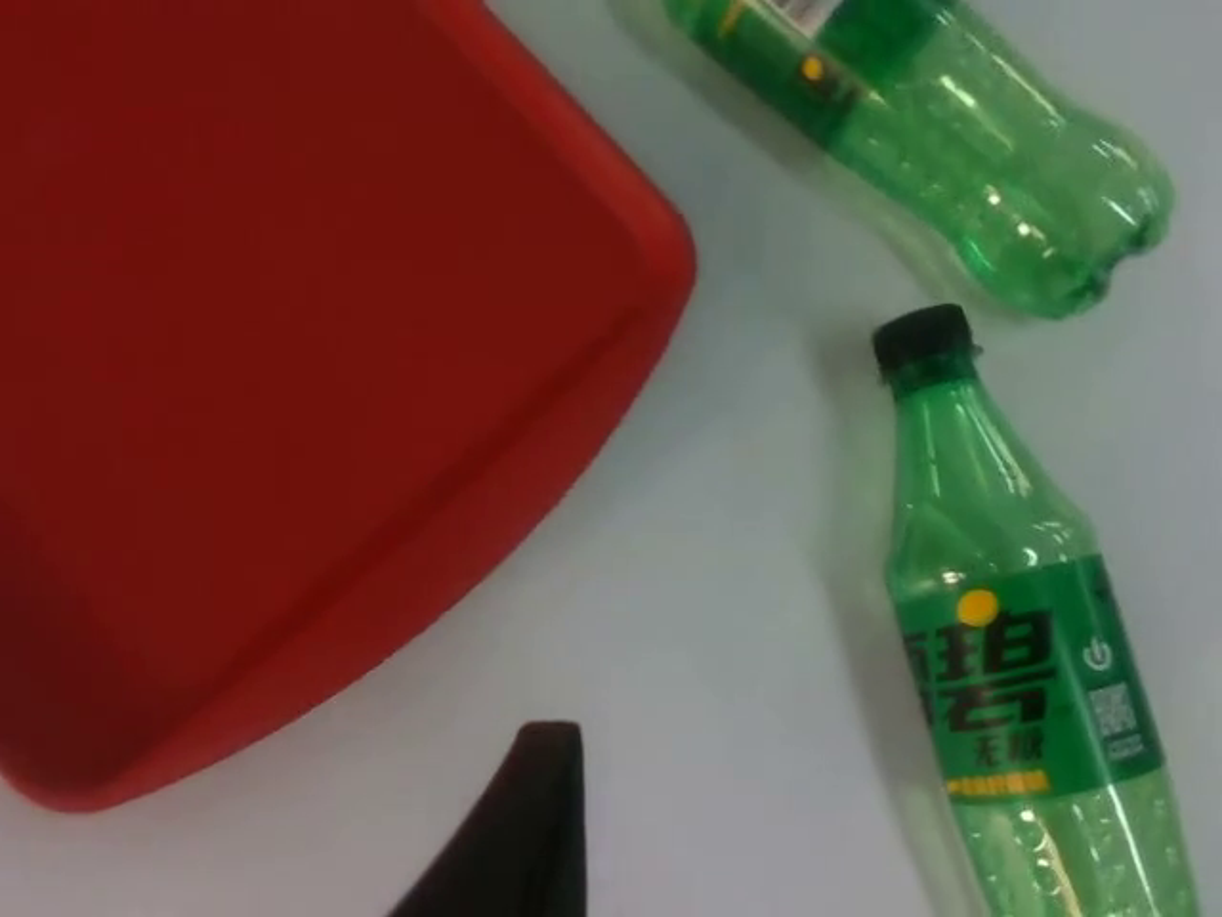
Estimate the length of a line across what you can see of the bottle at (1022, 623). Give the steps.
Real size ≈ 5.7 cm
Endpoints: (909, 656), (1113, 597)
Size in the image = √((1113 - 909)² + (656 - 597)²) = 212 px
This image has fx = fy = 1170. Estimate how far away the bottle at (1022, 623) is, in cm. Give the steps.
Depth = focal length · real size / size in the image = 1170 · 5.7 / 212 = 31.5 cm
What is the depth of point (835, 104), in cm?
35.4
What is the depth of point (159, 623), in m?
0.337
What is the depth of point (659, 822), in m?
0.347
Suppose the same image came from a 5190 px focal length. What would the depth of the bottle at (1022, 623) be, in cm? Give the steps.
Depth = focal length · real size / size in the image = 5190 · 5.7 / 212 = 139.5 cm
